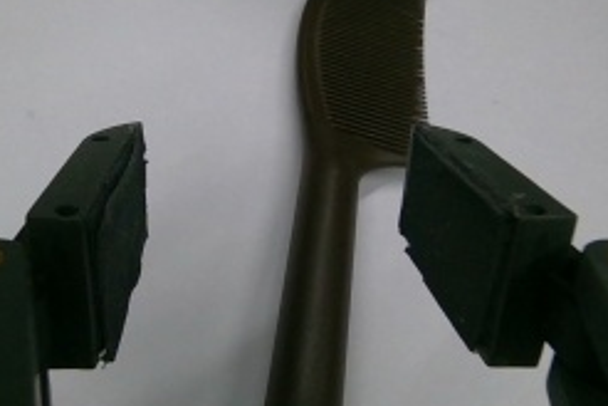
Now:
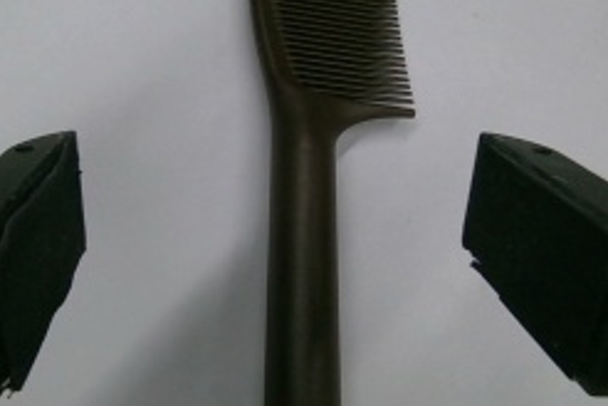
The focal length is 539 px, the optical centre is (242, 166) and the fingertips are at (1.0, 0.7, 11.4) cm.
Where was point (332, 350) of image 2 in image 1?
[338, 344]
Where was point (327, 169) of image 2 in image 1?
[350, 193]
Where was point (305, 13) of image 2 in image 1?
[345, 75]
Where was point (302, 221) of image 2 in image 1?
[324, 229]
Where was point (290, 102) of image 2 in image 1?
[323, 138]
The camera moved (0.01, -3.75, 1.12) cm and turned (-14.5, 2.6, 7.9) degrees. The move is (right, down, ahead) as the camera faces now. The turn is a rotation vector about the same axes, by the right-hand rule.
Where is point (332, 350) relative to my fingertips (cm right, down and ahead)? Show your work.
In image 1: (338, 344)
Lens distortion: small
Corrected for the turn = (338, 344) rotated by (14.5, -2.6, -7.9) degrees = (322, 189)
Disparity in y = 189 − 350 = -161 px
Pixels from centre = 189 − 166 = 23 px
Depth = (focal length × move down − pixels from centre × move ahead) ÷ disparity = (539 × (-3.75) − 23 × 1.12) ÷ (-161) = (-2021.25 − 25.76) ÷ (-161) = -2047.01 ÷ (-161) = 12.7 cm
Right of the camera = (x − centre x) × depth ÷ focal length = (332 − 242) × 12.7 ÷ 539 = 2.1 cm
Down from the camera = (y − centre y) × depth ÷ focal length = (350 − 166) × 12.7 ÷ 539 = 4.3 cm
From the fingertips = (right, down, depth) − fingertips = (2.1, 4.3, 12.7) − (1.0, 0.7, 11.4) = (1.1, 3.6, 1.3) cm
Between the fingers? no
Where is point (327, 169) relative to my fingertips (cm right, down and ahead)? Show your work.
In image 1: (350, 193)
Lens distortion: small
Corrected for the turn = (350, 193) rotated by (14.5, -2.6, -7.9) degrees = (320, 42)
Disparity in y = 42 − 169 = -127 px
Pixels from centre = 42 − 166 = -124 px
Depth = (focal length × move down − pixels from centre × move ahead) ÷ disparity = (539 × (-3.75) − (-124) × 1.12) ÷ (-127) = (-2021.25 − (-138.88)) ÷ (-127) = -1882.37 ÷ (-127) = 14.8 cm
Right of the camera = (x − centre x) × depth ÷ focal length = (327 − 242) × 14.8 ÷ 539 = 2.3 cm
Down from the camera = (y − centre y) × depth ÷ focal length = (169 − 166) × 14.8 ÷ 539 = 0.1 cm
From the fingertips = (right, down, depth) − fingertips = (2.3, 0.1, 14.8) − (1.0, 0.7, 11.4) = (1.3, -0.6, 3.4) cm
Between the fingers? no
